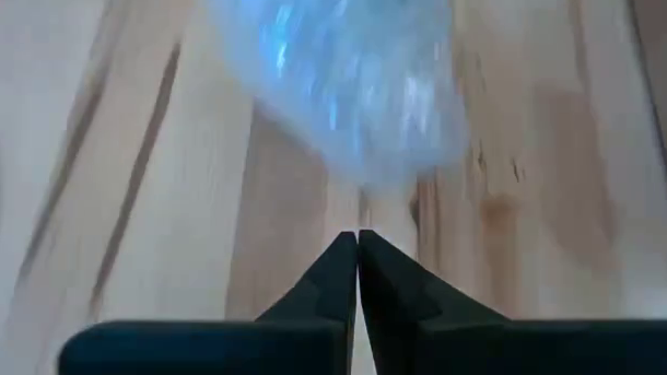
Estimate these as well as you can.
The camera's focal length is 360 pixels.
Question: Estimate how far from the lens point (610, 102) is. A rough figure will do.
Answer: around 24 cm

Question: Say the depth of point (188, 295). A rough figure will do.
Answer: around 16 cm

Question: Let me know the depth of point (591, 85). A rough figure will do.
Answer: around 24 cm

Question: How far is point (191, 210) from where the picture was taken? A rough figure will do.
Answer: around 17 cm

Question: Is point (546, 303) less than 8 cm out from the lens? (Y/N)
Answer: N

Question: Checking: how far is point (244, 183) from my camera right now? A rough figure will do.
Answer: around 18 cm

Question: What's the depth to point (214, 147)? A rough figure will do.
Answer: around 18 cm

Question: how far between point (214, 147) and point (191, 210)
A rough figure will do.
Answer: around 3 cm

